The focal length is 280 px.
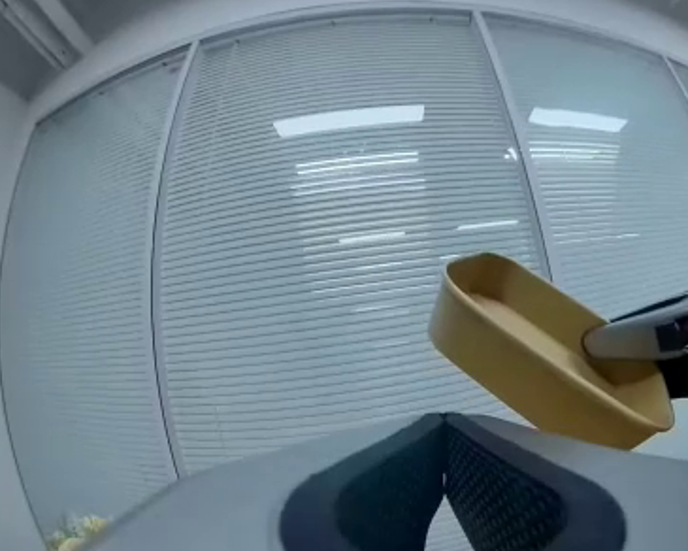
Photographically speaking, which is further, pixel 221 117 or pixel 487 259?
pixel 221 117

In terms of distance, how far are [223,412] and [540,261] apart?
0.905m

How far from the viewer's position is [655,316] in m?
0.112

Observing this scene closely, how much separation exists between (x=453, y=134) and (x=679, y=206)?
88.9 centimetres

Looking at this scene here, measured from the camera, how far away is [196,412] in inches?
28.05

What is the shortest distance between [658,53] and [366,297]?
1.872m

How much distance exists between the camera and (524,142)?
26.44 inches

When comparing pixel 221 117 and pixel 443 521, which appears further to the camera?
pixel 221 117

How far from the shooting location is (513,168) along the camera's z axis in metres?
0.672

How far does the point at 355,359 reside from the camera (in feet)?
2.187

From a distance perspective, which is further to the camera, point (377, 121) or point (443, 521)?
point (377, 121)

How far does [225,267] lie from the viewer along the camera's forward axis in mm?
761

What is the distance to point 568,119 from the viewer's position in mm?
663

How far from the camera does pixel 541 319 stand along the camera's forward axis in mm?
191

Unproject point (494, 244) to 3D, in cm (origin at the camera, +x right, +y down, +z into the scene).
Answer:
(37.8, -8.2, 65.0)

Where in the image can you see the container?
(534,351)

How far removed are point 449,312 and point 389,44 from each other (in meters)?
1.070

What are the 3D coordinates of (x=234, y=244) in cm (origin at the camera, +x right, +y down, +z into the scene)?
(-28.7, -7.9, 76.8)
